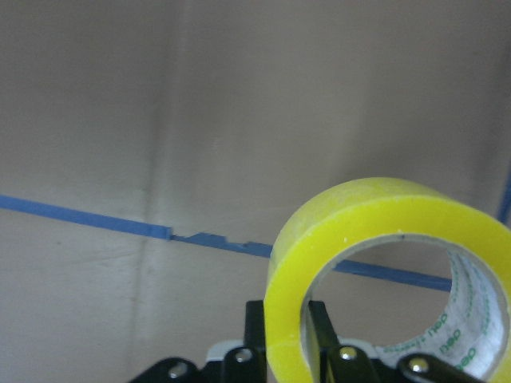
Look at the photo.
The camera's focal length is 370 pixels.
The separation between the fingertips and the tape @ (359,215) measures 6.2 centimeters.
